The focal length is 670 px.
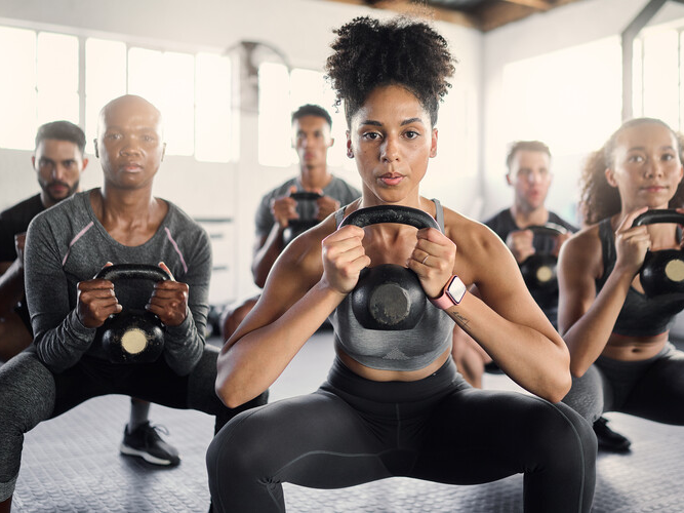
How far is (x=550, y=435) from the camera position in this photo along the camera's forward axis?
125cm

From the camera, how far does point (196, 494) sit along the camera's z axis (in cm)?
220

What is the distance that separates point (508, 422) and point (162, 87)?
19.9ft

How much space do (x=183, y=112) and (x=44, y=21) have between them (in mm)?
1424

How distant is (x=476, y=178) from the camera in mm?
8614

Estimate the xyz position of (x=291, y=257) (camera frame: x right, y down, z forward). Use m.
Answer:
(-0.11, 0.00, 1.51)

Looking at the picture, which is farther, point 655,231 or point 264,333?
point 655,231

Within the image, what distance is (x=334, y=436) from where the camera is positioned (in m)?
1.39

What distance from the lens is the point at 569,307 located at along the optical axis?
1.97 meters

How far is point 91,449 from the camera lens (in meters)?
2.70

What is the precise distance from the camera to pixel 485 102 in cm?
855

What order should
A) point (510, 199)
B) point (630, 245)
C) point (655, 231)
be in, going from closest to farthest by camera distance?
point (630, 245) → point (655, 231) → point (510, 199)

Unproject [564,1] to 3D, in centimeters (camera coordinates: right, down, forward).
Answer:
(248, -284, 734)

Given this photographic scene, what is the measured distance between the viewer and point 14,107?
5983 millimetres

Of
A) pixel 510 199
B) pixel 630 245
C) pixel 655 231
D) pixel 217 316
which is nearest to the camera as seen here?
pixel 630 245

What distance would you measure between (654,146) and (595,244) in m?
0.36

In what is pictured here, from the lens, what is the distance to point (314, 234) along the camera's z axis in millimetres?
1556

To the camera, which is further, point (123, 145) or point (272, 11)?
point (272, 11)

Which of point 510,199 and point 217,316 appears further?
point 510,199

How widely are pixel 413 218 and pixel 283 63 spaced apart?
6278mm

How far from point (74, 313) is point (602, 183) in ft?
5.93

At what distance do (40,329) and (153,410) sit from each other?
1.60m

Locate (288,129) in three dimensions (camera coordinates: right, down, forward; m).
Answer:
(-0.58, -1.39, 7.33)
